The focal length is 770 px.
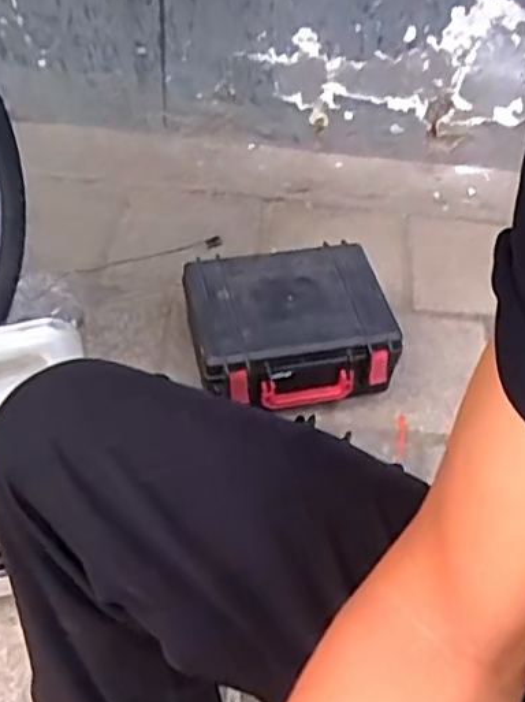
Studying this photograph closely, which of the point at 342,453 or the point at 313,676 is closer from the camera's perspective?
the point at 313,676

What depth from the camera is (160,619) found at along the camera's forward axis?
0.490m

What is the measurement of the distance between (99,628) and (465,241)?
3.295 ft

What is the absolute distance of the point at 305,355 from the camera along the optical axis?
1016 mm

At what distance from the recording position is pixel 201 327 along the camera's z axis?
104.1cm

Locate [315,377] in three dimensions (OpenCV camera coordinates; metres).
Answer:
(0.071, 0.035, 1.039)

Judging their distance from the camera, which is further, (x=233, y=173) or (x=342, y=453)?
(x=233, y=173)

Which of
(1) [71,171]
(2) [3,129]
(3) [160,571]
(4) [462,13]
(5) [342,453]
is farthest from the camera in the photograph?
(1) [71,171]

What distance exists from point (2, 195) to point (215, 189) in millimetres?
409

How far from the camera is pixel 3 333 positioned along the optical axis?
70.9cm

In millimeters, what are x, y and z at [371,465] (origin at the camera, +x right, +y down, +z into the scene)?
(75, 80, 529)

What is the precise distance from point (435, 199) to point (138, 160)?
21.35 inches

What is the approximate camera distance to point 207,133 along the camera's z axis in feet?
4.670

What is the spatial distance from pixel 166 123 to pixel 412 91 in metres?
0.441

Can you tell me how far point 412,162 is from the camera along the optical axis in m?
1.443

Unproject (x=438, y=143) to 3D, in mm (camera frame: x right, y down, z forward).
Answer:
(325, -384, 1427)

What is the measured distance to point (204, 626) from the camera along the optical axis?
48.6 centimetres

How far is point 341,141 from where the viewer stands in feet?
4.667

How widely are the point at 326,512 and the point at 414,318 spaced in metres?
0.743

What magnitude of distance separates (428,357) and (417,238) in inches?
10.45

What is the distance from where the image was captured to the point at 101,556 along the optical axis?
1.583ft

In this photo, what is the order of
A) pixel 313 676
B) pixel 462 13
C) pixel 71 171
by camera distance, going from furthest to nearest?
1. pixel 71 171
2. pixel 462 13
3. pixel 313 676

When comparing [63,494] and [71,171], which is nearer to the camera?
[63,494]
